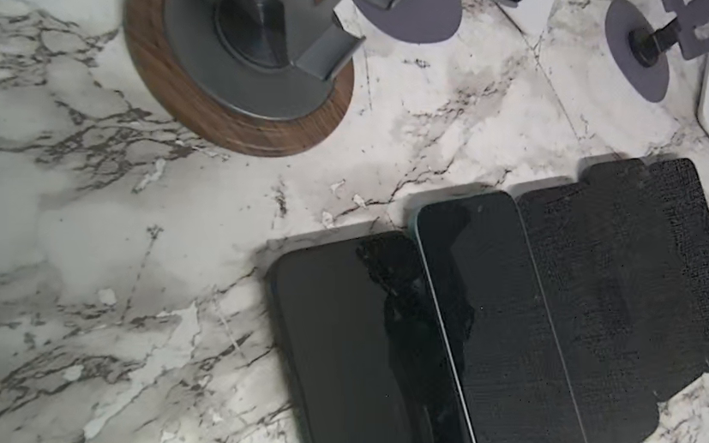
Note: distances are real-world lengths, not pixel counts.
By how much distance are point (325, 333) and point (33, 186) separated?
0.351ft

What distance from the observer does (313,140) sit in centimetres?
26.0

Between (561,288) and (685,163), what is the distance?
0.191 m

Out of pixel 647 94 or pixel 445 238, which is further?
pixel 647 94

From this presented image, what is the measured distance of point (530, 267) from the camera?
11.60 inches

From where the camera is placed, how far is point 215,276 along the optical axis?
22.8cm

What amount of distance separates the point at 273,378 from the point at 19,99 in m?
0.122

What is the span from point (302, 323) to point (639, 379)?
0.696 feet

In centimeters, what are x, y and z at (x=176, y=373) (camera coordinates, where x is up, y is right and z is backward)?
(-4.8, -5.8, -21.3)

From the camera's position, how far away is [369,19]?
299mm

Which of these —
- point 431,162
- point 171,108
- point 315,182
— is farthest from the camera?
point 431,162

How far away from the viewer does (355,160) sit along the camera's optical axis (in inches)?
10.76

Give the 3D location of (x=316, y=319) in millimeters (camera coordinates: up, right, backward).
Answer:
(-36, -12, -233)

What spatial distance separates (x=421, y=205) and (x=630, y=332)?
0.154m

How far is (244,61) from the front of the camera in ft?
0.798

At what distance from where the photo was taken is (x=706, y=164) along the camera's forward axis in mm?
442

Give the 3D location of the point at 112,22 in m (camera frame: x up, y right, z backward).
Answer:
(0.069, -0.086, -0.237)

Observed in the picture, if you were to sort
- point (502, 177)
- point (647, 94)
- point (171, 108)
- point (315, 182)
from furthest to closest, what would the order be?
1. point (647, 94)
2. point (502, 177)
3. point (315, 182)
4. point (171, 108)

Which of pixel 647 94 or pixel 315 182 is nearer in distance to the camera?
pixel 315 182

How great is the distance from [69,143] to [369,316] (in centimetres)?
12.1

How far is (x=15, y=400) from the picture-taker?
0.191 m

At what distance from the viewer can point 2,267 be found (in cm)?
19.9

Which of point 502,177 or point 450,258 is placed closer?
point 450,258
